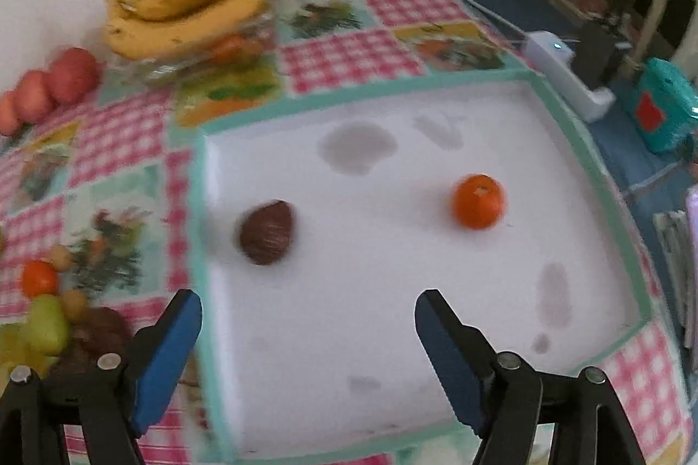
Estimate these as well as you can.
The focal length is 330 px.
If the robot picked up the green pear-like fruit at pixel <47, 329>, would it need to carry it left or right to reach the wrinkled dark brown pear-shaped fruit at pixel <267, 228>?
Right

For grasp planning: is the width of the wrinkled dark brown pear-shaped fruit at pixel <267, 228> less than 7 centimetres? Reply YES or NO.
YES

Relative to the photo, should the green pear-like fruit at pixel <47, 329> be pushed down or up so it arrives at the wrinkled dark brown pear-shaped fruit at pixel <267, 228>?
Up

